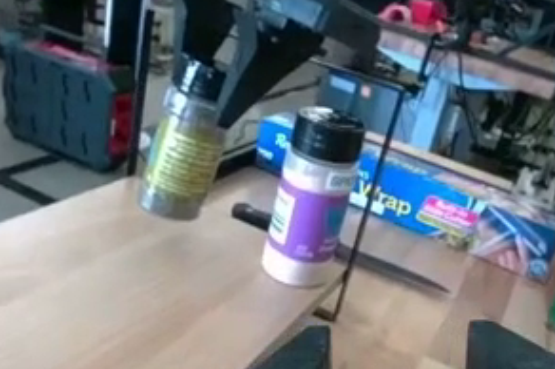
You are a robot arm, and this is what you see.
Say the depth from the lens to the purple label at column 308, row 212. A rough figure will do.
39 centimetres
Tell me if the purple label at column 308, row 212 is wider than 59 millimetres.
no
